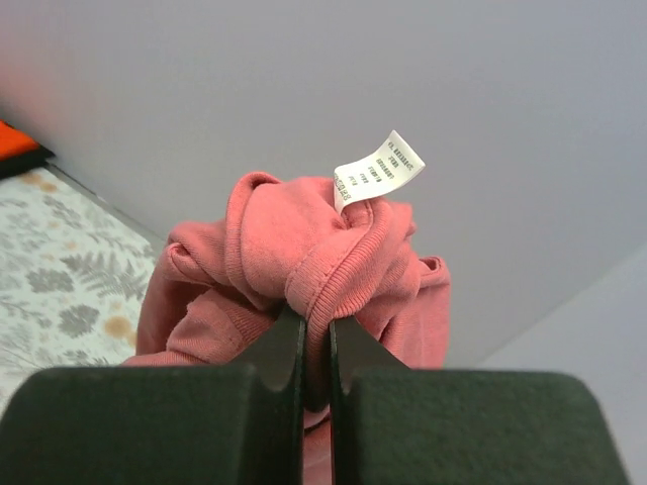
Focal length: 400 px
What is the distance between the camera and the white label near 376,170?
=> about 14.7 cm
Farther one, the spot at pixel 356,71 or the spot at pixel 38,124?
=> the spot at pixel 38,124
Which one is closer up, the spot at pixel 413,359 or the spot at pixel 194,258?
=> the spot at pixel 194,258
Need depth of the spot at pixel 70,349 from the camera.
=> about 60.8 cm
